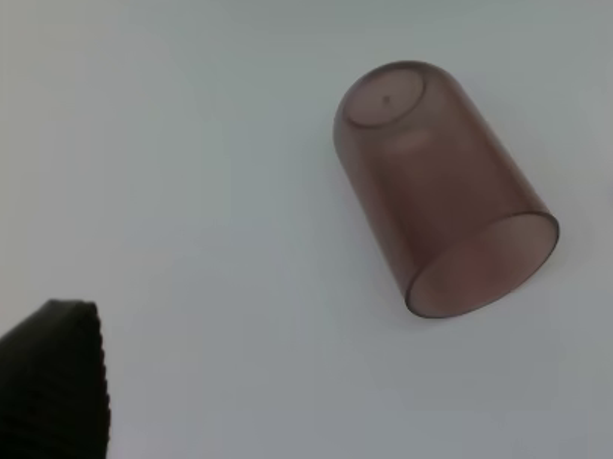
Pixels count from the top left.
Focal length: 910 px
> How far ahead of the fingertips is the cup located at 441,189, measured along the gripper's pointing direction in centimeters? Just the number.
19.1
> Which way must you shift to be aligned with the cup located at 441,189: left or right?
right
